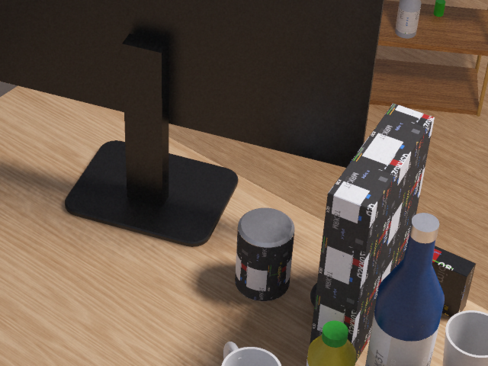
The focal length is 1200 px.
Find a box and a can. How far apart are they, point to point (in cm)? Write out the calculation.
Box: at (370, 222), depth ≈ 132.3 cm
Can: at (264, 254), depth ≈ 153.3 cm
Difference in the image plane ≈ 12.3 cm
Depth difference = 153.3 − 132.3 = 21.0 cm
Straight-line distance = √(difference in the image plane² + depth difference²) = √(12.3² + 21.0²) = 24.3 cm
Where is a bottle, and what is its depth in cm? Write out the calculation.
Pixel: (409, 303)
Opposite edges: (379, 286), (444, 297)
Size in the image = √((444 − 379)² + (297 − 286)²) = 66 px
True size ≈ 7.3 cm
Distance from the camera = focal length × true size / size in the image = 1200 × 7.3 / 66 = 132.7 cm
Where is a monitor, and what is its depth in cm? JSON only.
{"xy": [196, 83], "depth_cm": 158.1}
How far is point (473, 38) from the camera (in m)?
3.225
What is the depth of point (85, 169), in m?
1.768
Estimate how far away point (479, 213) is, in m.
3.028
